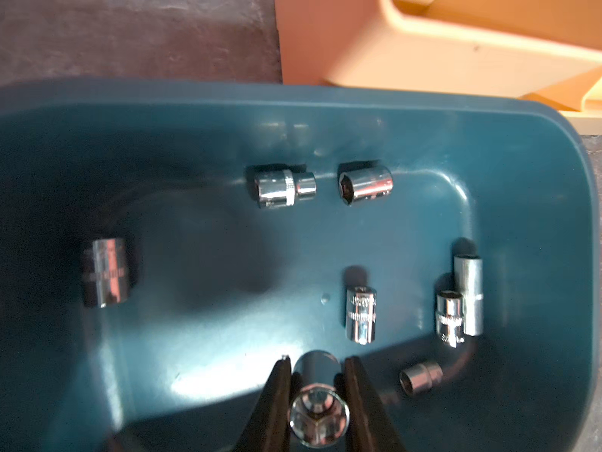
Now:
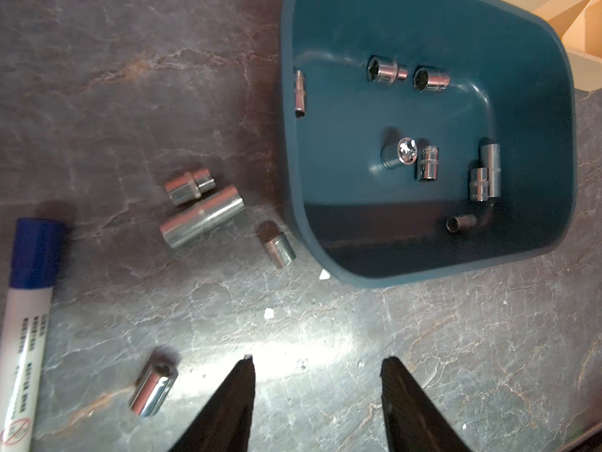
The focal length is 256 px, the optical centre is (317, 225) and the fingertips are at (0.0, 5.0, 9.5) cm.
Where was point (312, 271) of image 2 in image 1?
out of view
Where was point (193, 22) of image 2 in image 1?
out of view
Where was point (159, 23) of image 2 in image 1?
out of view
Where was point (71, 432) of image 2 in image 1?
out of view
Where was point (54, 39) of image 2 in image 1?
out of view
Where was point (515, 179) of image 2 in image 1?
[506, 308]
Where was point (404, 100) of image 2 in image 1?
[321, 218]
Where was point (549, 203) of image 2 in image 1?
[555, 371]
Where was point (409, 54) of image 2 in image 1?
[323, 155]
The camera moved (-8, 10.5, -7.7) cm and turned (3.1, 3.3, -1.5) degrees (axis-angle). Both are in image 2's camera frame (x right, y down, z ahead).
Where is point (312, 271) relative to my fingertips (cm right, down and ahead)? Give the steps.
Same point in image 1: out of view, so can't triangulate
Depth: about 19.2 cm
Right of the camera: about -0.4 cm
Down from the camera: about 3.2 cm
Offset = (right, down, depth) - fingertips = (-0.4, 3.2, 19.2) - (0.0, 5.0, 9.5) = (-0.4, -1.8, 9.7) cm
Would the fingertips close on that exact spot? no
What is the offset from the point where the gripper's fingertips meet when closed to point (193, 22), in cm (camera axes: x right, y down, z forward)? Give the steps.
Same point in image 1: out of view, so can't triangulate
Depth: about 16.0 cm
Right of the camera: about -7.8 cm
Down from the camera: about -11.9 cm
Offset = (right, down, depth) - fingertips = (-7.8, -11.9, 16.0) - (0.0, 5.0, 9.5) = (-7.8, -16.9, 6.5) cm
Would the fingertips close on that exact spot? no
